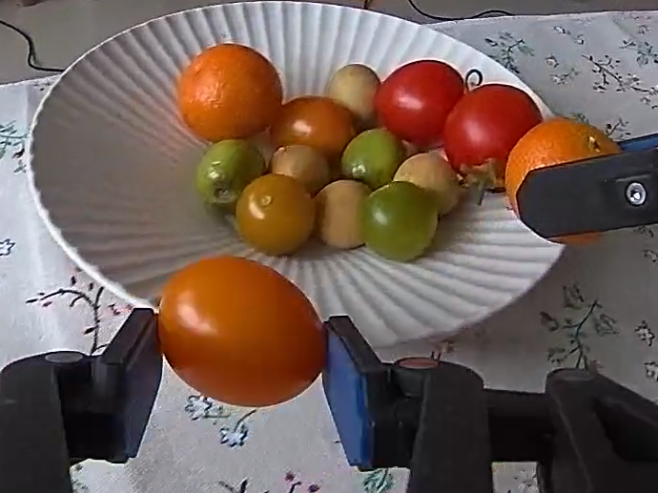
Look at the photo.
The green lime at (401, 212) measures 2.6 centimetres across.
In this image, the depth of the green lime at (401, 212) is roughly 23.4 centimetres.
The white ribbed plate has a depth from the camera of 27.2 centimetres.
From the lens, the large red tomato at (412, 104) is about 27.7 centimetres away.
